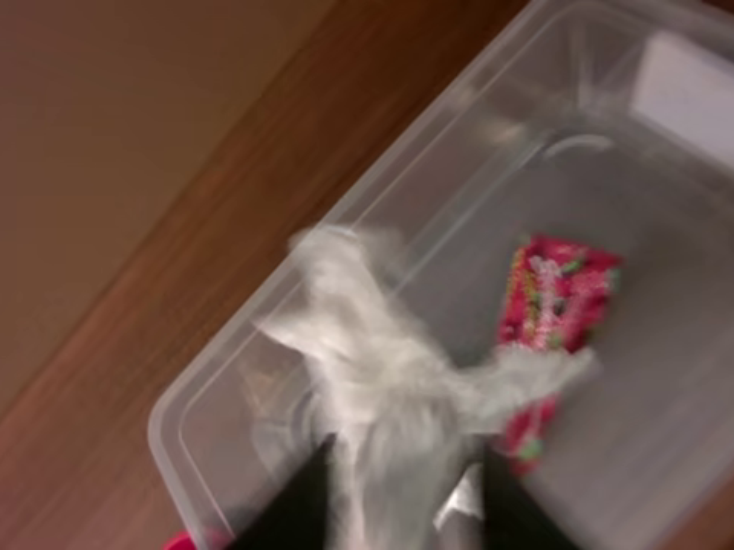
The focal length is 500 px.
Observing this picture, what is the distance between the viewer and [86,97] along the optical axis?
0.330m

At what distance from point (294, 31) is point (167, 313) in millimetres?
248

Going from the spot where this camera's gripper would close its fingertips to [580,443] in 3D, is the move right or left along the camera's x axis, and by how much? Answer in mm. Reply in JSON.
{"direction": "right", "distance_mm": 110}

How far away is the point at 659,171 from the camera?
0.282 m

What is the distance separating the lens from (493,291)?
11.97 inches

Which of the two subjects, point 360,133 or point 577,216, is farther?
point 360,133

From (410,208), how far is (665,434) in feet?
0.597

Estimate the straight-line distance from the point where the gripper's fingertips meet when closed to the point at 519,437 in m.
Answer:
0.194

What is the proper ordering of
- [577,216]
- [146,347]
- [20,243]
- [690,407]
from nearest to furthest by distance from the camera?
[690,407] < [577,216] < [20,243] < [146,347]

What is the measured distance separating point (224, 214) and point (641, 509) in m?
0.350

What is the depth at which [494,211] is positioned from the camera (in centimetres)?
31.7

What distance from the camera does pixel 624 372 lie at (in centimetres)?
26.2

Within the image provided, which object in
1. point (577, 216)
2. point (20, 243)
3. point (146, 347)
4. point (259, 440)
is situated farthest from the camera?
point (146, 347)

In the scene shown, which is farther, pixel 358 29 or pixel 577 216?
pixel 358 29

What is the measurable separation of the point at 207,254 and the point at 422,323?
0.192 metres

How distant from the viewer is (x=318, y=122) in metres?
0.398

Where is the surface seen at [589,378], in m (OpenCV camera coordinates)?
(0.125, 0.058, 0.269)

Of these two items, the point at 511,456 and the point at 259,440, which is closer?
the point at 511,456

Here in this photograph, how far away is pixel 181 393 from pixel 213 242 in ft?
0.586

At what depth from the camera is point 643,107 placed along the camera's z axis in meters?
0.261

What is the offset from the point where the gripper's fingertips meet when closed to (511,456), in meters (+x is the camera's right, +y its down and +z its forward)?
(0.072, 0.064, 0.171)

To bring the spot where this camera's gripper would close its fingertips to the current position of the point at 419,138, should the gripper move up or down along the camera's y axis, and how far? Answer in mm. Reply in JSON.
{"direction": "up", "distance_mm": 102}

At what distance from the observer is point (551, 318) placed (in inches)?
10.49

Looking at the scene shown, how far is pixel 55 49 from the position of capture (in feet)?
0.994

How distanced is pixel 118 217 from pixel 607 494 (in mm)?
388

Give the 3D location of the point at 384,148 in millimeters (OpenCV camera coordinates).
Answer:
(14, -93, 367)

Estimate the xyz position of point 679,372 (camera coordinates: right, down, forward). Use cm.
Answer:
(16.7, 5.2, 25.1)
